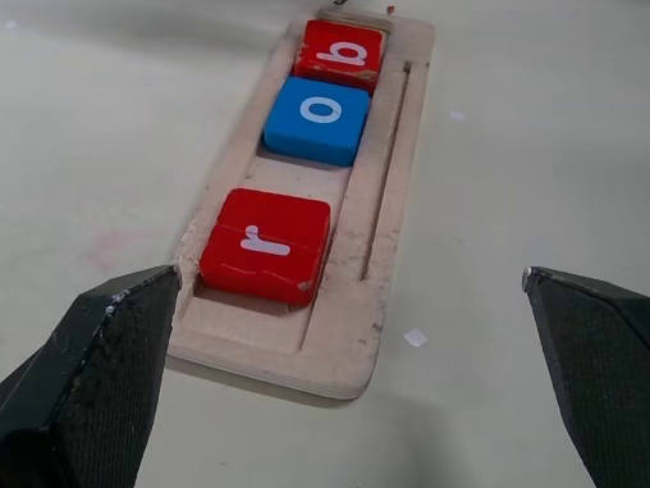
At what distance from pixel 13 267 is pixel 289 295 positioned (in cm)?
8.2

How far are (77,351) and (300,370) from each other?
2.73 inches

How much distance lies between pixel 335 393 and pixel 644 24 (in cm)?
24.8

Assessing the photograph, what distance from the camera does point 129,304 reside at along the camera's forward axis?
77 millimetres

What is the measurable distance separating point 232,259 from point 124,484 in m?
0.07

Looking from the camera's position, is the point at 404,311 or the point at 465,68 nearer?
the point at 404,311

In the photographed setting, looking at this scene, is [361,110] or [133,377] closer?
[133,377]

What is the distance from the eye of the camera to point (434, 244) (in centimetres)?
16.1

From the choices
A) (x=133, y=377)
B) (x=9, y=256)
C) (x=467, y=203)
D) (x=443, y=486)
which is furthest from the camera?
(x=467, y=203)

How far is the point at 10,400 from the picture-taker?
0.06 meters

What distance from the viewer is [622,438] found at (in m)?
0.07

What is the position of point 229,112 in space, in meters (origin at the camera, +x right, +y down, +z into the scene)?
(-0.036, -0.049, 0.189)

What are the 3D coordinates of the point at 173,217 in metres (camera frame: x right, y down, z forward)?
(-0.048, -0.008, 0.158)

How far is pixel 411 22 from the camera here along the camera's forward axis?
227 millimetres

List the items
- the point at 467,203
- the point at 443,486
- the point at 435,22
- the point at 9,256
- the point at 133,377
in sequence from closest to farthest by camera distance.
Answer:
1. the point at 133,377
2. the point at 443,486
3. the point at 9,256
4. the point at 467,203
5. the point at 435,22

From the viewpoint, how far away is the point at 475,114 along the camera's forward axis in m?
0.20

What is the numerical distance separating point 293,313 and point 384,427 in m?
0.04

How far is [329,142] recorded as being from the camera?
0.17 m

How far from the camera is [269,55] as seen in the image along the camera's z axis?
0.688 ft

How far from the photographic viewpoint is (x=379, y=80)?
0.657ft

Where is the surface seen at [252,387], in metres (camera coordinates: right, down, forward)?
(-0.019, 0.037, 0.129)

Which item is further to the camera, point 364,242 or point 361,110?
point 361,110

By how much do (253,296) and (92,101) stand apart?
106 millimetres
